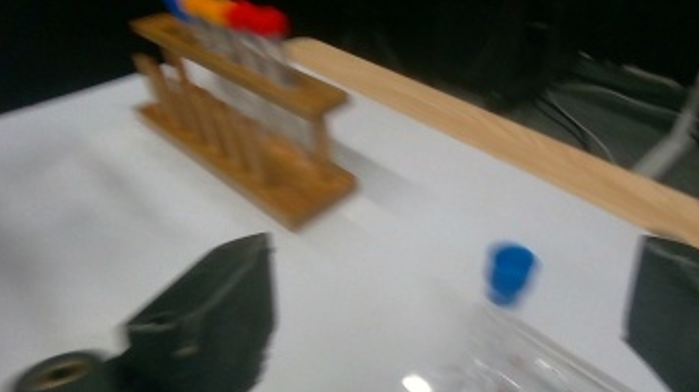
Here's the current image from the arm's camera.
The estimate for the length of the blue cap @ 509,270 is 2 cm.
